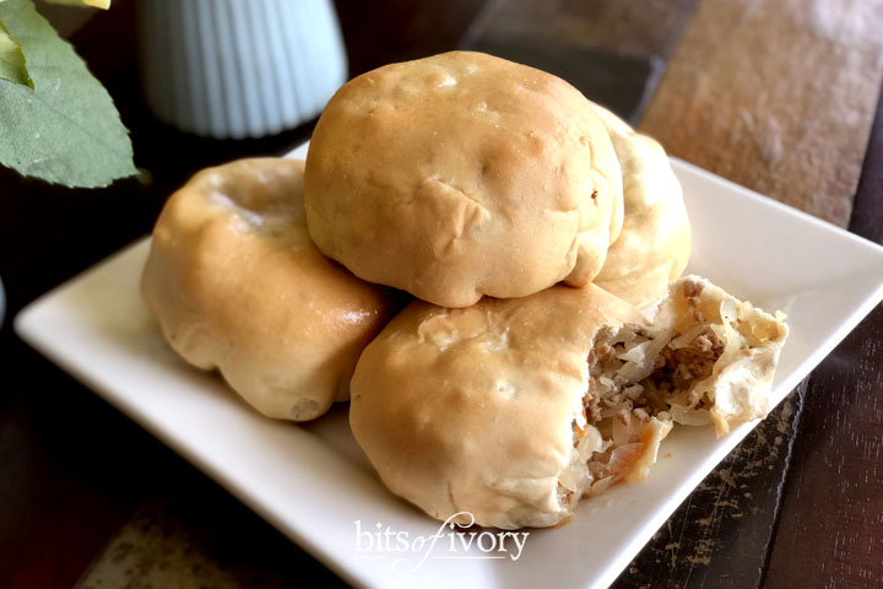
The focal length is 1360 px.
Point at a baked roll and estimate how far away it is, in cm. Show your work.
Pixel: (552, 395)
Endpoints: (357, 436), (780, 347)
Span in pixels = √((780 - 357)² + (436 - 347)²) = 432 px
Actual span ≈ 12.9 cm
Depth = focal length · actual span / span in pixels = 1360 · 12.9 / 432 = 40.6 cm
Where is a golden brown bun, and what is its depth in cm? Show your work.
Pixel: (462, 179)
Endpoints: (308, 165), (619, 194)
Span in pixels = √((619 - 308)² + (194 - 165)²) = 312 px
Actual span ≈ 9.3 cm
Depth = focal length · actual span / span in pixels = 1360 · 9.3 / 312 = 40.5 cm
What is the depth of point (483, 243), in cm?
39.8
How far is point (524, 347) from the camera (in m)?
0.40
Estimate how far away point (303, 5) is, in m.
0.55
